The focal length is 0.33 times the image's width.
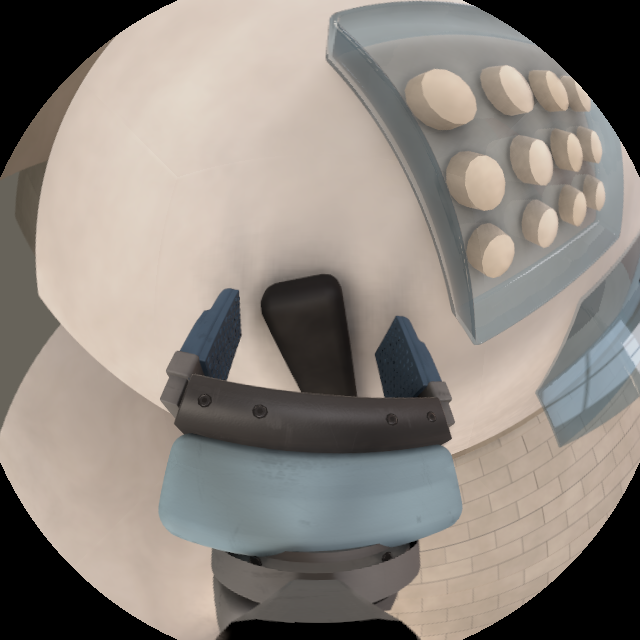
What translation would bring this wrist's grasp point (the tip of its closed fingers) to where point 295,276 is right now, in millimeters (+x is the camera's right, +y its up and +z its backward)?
(-13, 31, -1)

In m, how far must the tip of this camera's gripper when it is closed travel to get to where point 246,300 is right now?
0.053

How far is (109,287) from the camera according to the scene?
12.6cm

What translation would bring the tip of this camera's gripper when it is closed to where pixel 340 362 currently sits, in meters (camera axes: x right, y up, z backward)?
(0.017, -0.026, -0.013)

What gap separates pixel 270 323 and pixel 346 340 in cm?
5.0

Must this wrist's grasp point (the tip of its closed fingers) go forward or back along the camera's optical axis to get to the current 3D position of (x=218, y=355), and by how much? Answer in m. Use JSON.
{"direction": "back", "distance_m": 0.043}

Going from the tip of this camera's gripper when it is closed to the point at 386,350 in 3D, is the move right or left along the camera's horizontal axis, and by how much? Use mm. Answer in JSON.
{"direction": "right", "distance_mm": 46}

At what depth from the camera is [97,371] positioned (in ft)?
1.690

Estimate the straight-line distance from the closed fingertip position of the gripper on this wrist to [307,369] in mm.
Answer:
37

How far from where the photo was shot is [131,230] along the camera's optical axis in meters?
0.099

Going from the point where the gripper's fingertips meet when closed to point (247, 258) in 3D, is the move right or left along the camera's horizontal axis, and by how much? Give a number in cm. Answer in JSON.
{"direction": "left", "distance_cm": 4.2}

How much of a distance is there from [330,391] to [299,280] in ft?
0.322

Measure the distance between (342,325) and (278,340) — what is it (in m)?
0.041

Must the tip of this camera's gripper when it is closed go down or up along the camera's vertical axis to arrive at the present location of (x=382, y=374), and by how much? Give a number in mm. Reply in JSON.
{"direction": "down", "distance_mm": 32}

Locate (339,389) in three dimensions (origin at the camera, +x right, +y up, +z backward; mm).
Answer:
(16, -58, -168)

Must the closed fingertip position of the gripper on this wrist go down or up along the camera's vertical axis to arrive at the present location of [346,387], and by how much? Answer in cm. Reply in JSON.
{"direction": "down", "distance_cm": 5.2}

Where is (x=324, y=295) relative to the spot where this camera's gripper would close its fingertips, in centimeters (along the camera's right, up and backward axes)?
(0.5, 1.7, 2.0)

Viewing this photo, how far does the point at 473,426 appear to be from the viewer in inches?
15.72

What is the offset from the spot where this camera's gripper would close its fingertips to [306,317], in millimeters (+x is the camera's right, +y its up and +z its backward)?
(-5, 5, 14)

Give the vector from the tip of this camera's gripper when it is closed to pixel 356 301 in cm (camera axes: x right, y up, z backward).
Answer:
(2.8, 1.7, -1.4)
